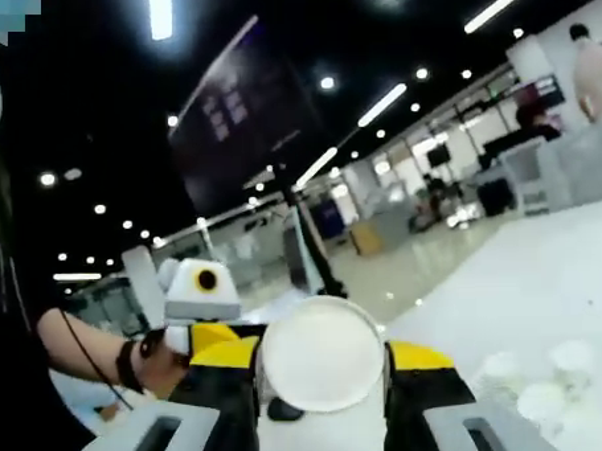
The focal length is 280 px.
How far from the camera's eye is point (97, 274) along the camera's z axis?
209.94 inches

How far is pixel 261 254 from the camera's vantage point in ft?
20.156

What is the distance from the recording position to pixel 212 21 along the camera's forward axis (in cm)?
183.7

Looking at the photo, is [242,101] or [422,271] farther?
[422,271]

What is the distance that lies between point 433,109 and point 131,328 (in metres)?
8.432

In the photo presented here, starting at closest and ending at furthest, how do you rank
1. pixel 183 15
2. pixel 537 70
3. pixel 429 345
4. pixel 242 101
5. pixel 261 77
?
pixel 429 345 → pixel 261 77 → pixel 242 101 → pixel 183 15 → pixel 537 70

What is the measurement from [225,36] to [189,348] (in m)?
2.664

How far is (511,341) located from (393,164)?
18.379 feet

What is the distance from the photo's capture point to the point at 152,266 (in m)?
5.957

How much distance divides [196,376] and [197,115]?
84.1cm

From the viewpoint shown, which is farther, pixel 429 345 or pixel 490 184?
pixel 490 184

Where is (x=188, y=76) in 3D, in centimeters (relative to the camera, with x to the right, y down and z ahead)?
(-114.4, -147.0, 234.9)

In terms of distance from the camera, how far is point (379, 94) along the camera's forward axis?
4316 millimetres

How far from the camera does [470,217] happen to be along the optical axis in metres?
4.455

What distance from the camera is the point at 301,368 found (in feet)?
0.338

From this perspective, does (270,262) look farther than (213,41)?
Yes

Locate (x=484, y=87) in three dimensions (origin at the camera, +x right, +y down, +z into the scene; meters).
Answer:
(3.713, -2.822, 4.324)

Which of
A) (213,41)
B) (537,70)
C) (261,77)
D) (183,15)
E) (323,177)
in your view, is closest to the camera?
(261,77)

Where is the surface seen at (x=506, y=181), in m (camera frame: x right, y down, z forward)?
(3.017, -0.637, 3.313)

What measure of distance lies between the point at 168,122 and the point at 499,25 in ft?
16.673

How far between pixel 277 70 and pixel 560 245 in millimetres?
869

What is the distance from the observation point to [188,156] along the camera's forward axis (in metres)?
0.861

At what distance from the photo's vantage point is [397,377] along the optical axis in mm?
80
